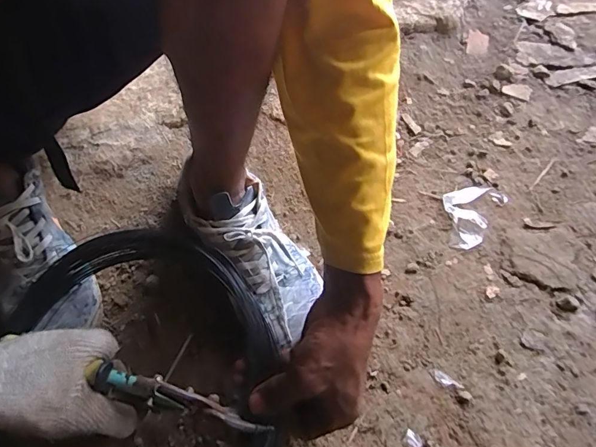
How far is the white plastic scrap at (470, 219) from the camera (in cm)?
57.1
